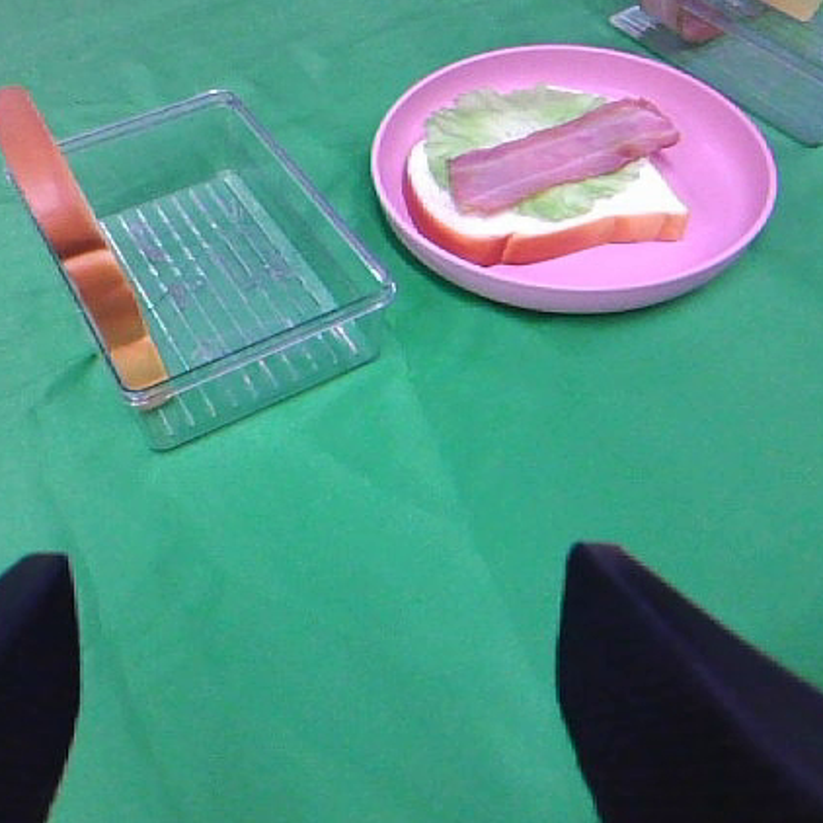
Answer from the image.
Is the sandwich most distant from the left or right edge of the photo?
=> Left
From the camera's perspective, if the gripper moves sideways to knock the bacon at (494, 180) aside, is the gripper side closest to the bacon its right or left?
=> Right
